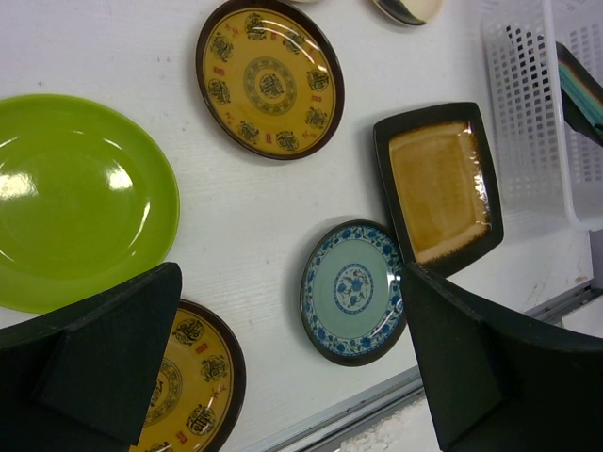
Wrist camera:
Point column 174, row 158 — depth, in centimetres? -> ~30.2 cm
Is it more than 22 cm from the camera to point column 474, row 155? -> yes
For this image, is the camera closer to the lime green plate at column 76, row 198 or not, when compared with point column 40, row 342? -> no
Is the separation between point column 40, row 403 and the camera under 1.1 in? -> no
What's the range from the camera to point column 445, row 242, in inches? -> ~17.8 in
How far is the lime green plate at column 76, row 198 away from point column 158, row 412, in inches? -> ~6.9 in
